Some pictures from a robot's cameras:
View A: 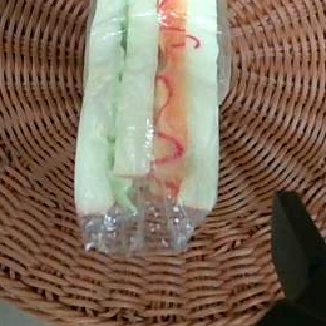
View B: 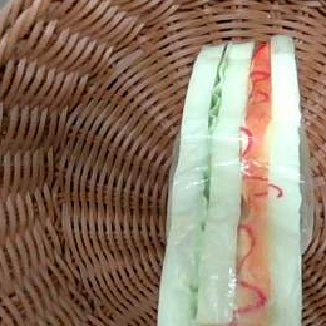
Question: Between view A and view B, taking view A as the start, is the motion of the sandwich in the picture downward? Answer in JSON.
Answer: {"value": "yes"}

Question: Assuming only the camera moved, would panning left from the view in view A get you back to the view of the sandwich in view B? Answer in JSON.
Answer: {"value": "yes"}

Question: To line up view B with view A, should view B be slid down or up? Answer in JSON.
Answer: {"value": "up"}

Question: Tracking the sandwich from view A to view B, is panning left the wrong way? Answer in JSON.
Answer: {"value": "yes"}

